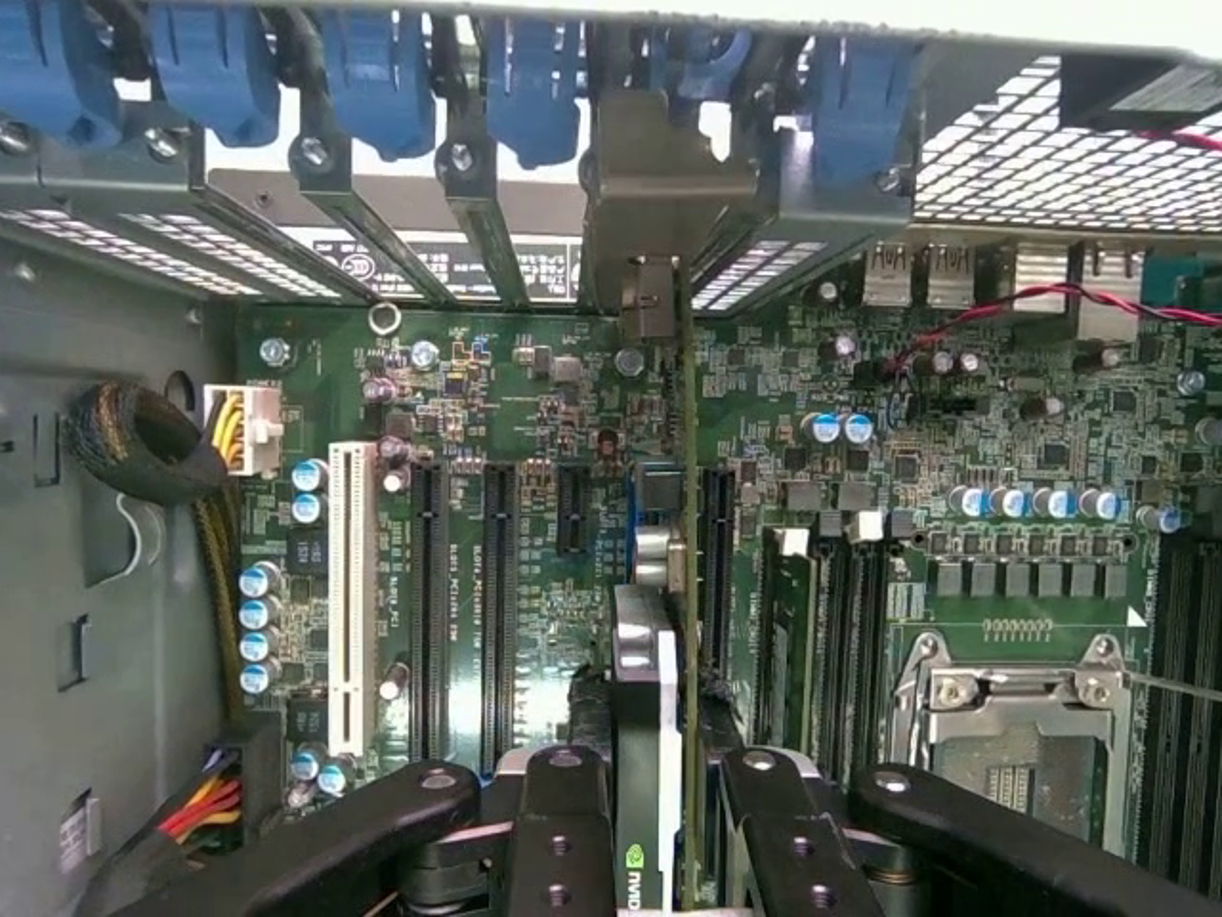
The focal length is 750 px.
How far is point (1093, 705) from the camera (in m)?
0.228
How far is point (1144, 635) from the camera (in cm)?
23.0
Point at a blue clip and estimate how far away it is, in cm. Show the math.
Location: (384, 79)
Edges: (328, 90), (426, 74)
Span in pixels = √((426 - 328)² + (90 - 74)²) = 99 px
Physical span ≈ 1.2 cm
Distance = focal length · physical span / span in pixels = 750 · 1.2 / 99 = 9.1 cm
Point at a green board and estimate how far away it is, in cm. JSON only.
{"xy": [497, 383], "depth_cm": 21.5}
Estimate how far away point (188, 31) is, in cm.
8.8
